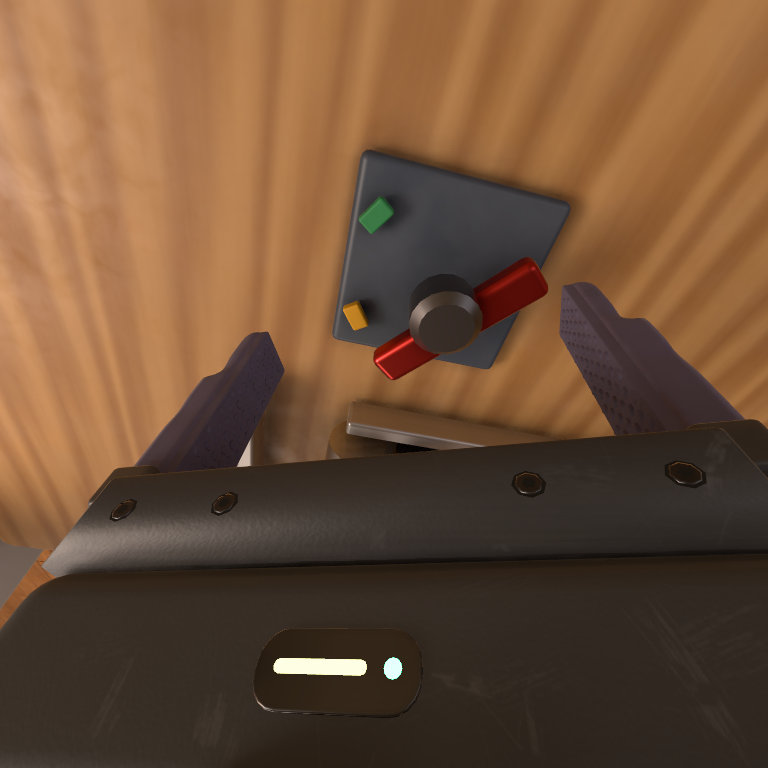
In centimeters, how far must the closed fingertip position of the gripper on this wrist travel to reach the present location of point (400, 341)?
12.9

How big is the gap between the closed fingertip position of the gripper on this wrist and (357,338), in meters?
0.191

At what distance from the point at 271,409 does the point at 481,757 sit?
0.403 m

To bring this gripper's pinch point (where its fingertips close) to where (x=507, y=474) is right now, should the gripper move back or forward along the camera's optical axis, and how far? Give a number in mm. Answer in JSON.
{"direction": "back", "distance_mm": 91}

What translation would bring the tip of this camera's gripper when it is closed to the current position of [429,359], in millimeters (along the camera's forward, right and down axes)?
(134, 24, 2)

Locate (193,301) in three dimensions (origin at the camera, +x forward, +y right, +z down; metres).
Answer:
(0.336, -0.165, -0.072)

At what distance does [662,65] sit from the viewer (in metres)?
0.227

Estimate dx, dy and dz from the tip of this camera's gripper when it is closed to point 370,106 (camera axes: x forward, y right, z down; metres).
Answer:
(0.093, -0.018, -0.154)

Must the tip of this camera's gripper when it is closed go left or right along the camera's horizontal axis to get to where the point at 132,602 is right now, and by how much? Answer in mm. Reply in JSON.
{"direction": "left", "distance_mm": 45}

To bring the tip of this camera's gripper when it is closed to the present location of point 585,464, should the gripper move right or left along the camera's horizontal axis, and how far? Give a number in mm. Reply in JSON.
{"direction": "right", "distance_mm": 21}

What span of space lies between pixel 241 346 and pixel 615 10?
0.272 metres

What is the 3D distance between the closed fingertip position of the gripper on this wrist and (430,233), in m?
0.157

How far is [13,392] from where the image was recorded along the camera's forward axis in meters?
0.411

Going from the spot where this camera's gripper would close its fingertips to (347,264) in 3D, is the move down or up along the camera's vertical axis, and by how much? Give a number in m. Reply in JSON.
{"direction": "up", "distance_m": 0.071}

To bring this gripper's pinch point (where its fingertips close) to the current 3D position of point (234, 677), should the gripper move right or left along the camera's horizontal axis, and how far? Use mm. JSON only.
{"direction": "left", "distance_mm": 27}

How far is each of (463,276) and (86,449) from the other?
48.2cm

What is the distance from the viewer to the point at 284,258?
1.013ft

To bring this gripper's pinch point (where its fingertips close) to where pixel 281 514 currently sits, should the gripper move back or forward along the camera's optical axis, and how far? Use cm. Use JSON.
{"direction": "back", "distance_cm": 8.8}

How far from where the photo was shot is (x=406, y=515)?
58 mm

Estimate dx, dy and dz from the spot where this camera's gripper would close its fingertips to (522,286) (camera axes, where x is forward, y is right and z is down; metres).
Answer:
(0.095, 0.078, -0.042)
